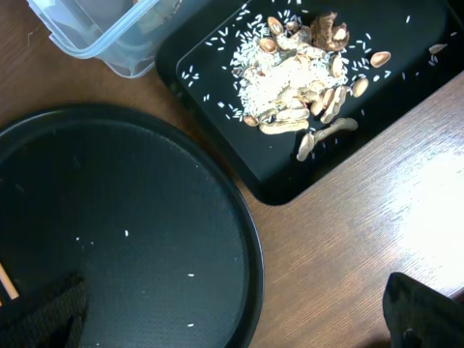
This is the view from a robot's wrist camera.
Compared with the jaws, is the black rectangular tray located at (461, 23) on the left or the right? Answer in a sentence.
The black rectangular tray located at (461, 23) lies to the gripper's right.
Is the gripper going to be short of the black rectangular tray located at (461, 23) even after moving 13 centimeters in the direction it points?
yep
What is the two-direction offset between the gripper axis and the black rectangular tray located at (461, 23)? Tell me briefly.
Move 21.6 centimeters right and 7.8 centimeters up.
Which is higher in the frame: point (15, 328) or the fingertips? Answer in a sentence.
The fingertips are higher in the frame.
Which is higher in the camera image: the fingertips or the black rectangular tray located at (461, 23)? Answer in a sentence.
The black rectangular tray located at (461, 23) is higher in the camera image.
